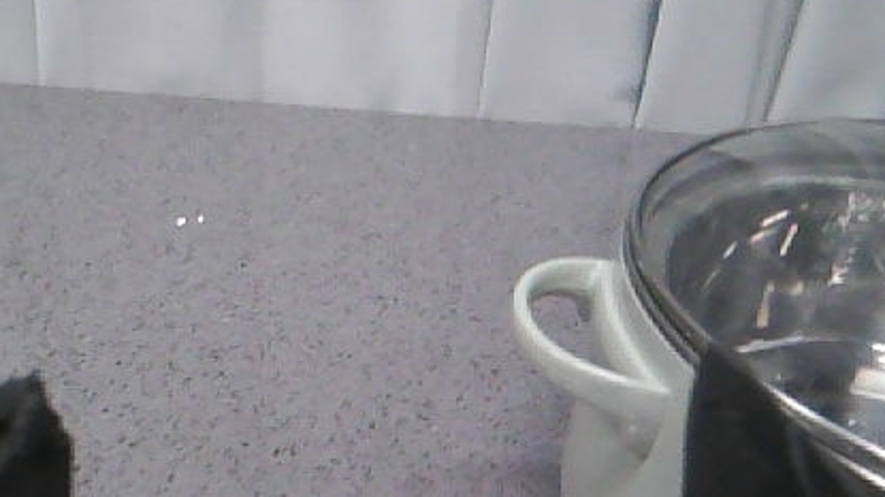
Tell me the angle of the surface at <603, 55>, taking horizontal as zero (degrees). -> 88
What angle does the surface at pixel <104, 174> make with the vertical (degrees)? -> 90
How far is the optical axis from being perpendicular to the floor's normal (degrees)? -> 30
